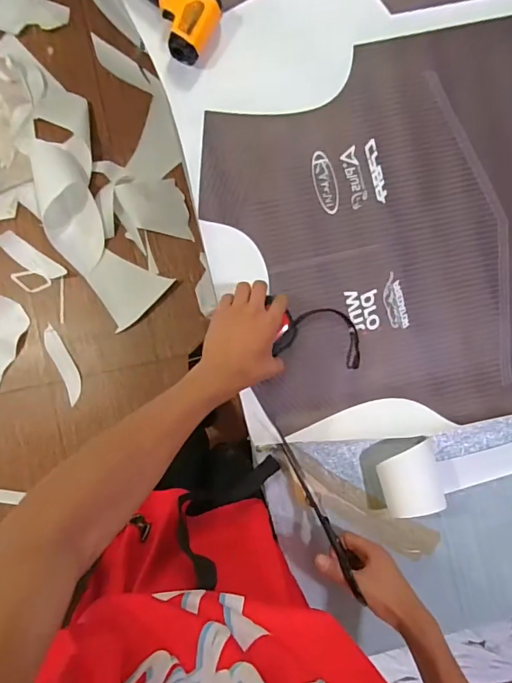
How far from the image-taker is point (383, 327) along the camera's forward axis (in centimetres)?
63.6

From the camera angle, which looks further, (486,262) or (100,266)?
(100,266)

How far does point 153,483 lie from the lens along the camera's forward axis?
0.387 metres

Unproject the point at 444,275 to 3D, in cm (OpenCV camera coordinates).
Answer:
(26.2, -9.0, 64.3)

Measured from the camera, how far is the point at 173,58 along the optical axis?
0.653 metres

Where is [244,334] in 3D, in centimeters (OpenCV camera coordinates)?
(-1.3, -0.7, 51.7)

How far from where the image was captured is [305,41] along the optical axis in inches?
26.36

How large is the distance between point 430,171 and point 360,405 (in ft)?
1.120

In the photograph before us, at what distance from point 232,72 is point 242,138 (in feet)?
0.300

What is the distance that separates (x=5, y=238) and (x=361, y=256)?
1.112 meters

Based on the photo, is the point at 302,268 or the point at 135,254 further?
the point at 135,254

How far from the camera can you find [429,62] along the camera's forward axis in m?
0.674

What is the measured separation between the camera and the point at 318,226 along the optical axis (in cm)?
64.7

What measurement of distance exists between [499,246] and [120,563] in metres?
0.628

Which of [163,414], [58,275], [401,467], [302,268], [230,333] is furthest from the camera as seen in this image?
[58,275]

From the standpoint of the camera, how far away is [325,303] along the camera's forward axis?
632 mm

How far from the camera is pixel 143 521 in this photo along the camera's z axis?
1.775ft

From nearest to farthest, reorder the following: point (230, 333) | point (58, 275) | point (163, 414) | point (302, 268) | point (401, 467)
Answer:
point (163, 414), point (230, 333), point (401, 467), point (302, 268), point (58, 275)

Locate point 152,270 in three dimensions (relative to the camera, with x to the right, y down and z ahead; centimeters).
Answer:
(-29.3, -19.9, 133.0)

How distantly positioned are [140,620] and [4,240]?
129.6cm

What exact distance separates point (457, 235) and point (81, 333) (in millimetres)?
1033

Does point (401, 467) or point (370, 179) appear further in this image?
point (370, 179)

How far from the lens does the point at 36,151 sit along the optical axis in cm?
134.9
